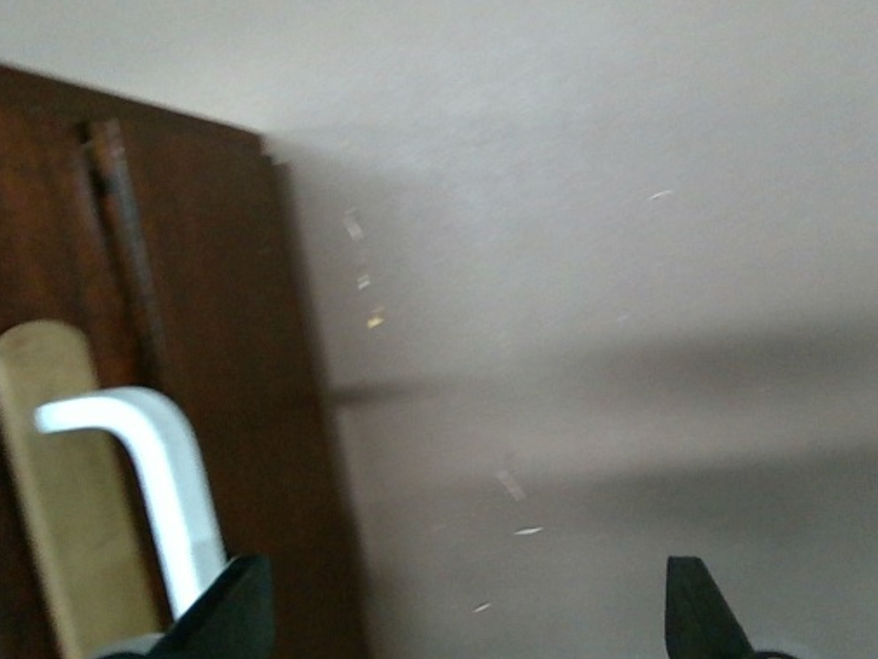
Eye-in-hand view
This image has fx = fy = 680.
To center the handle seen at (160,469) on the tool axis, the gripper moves 8.0 cm left and 2.3 cm up.
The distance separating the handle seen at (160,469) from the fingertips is 8.4 cm.
